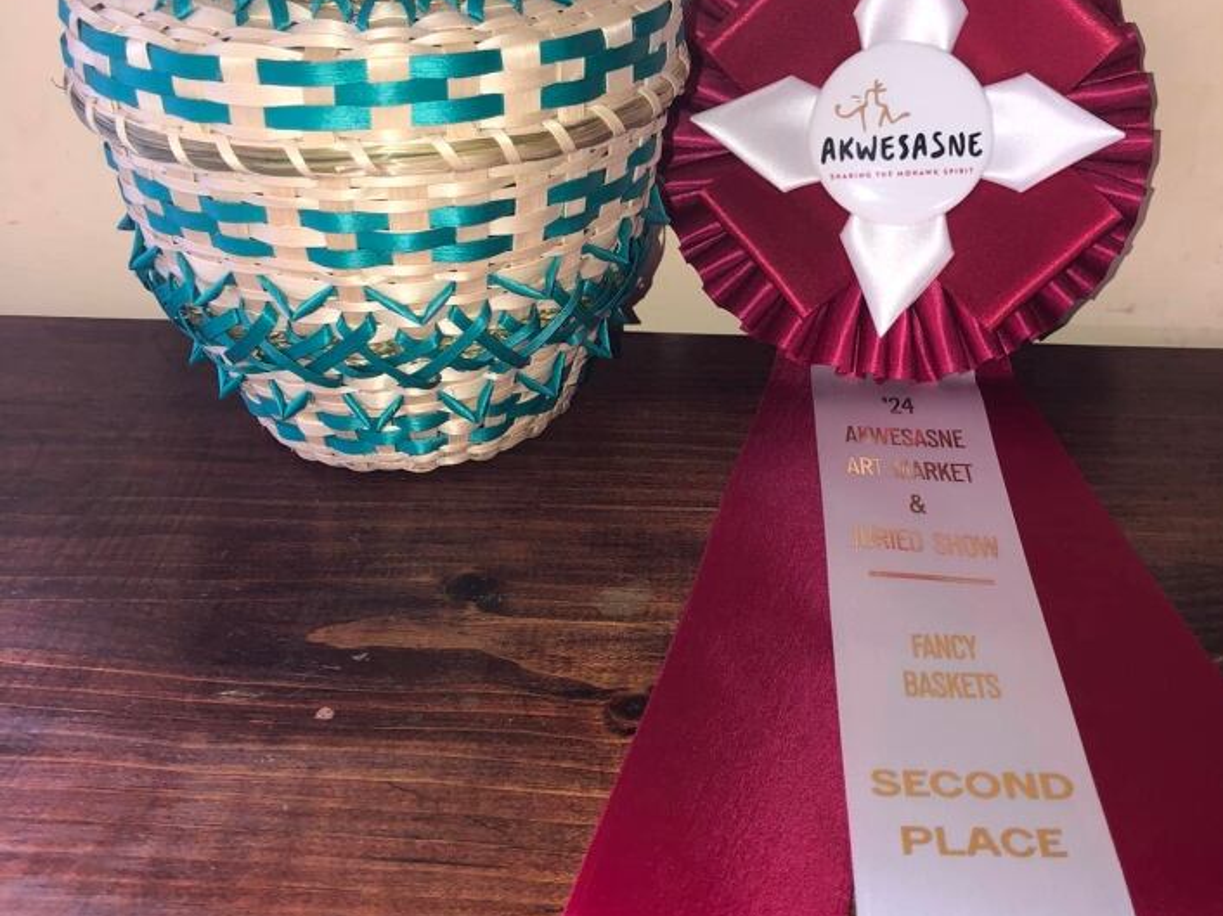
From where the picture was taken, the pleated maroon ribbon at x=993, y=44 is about 56.7 cm away.
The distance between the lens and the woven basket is 45.9 cm.
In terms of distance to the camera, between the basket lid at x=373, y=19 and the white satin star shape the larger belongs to the white satin star shape.
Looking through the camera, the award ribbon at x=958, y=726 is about 47.6 cm away.
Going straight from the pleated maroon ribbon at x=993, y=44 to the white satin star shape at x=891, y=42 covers 3.1 cm.
